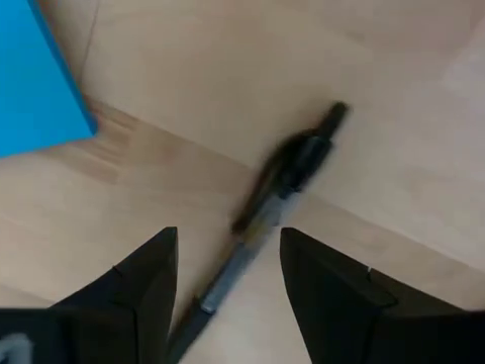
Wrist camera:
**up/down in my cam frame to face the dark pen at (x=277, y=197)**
up

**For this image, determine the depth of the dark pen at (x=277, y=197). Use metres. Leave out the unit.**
0.11

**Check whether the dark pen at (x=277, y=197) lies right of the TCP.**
yes

